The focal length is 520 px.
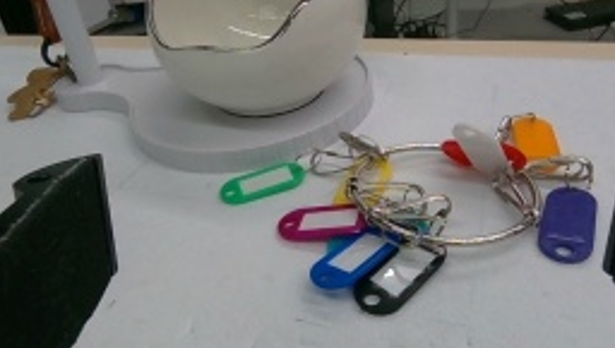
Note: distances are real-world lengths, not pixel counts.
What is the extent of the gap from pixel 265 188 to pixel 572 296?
0.501 ft

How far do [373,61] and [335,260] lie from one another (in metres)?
0.225

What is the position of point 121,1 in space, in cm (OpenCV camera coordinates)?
(-95.8, -89.1, 263.7)

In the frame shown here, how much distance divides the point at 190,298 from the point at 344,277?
6.8 cm

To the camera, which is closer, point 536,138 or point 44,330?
point 44,330

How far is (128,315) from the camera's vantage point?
0.224 m

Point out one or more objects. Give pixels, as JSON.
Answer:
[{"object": "key ring", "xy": [443, 195]}]

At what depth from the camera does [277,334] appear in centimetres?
20.7

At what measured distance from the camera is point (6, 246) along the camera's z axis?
6.1 cm

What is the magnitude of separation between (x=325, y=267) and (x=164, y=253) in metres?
0.083

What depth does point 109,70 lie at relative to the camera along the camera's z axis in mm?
422

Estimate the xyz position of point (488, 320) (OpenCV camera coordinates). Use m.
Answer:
(0.068, 0.055, 0.200)

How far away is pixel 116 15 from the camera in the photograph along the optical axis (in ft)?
8.487

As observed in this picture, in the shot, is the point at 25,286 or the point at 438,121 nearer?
the point at 25,286

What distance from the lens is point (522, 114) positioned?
31.8 centimetres

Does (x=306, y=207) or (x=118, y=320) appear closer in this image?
(x=118, y=320)

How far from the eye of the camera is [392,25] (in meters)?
1.935

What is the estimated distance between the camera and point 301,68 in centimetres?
28.8
